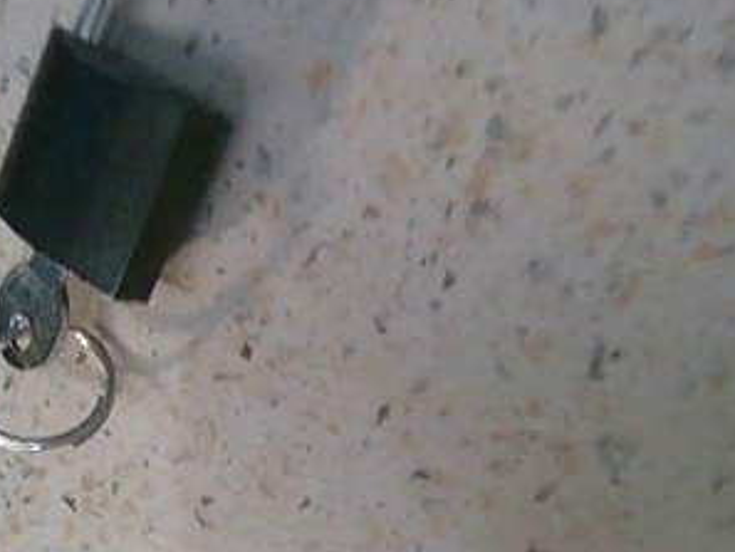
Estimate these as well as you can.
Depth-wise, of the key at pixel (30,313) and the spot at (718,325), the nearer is the spot at (718,325).
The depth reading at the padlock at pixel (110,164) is 0.128 m.
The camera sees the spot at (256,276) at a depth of 0.131 m.
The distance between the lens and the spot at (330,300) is 0.126 m.
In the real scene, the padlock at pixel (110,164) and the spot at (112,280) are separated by 0.015 m, point to point.
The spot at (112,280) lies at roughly 0.128 m from the camera.
